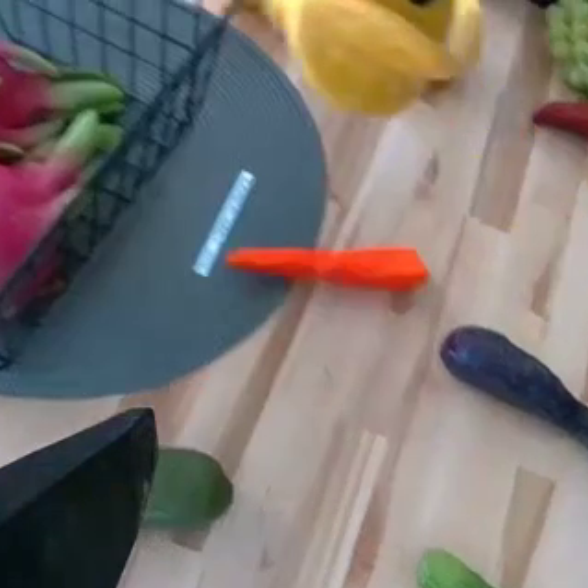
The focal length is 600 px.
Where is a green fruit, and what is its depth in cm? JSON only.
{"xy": [190, 498], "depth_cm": 33.2}
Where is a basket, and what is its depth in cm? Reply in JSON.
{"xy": [144, 39], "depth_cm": 50.0}
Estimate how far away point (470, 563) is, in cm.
39.5
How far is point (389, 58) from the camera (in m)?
0.248
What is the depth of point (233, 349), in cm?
41.6
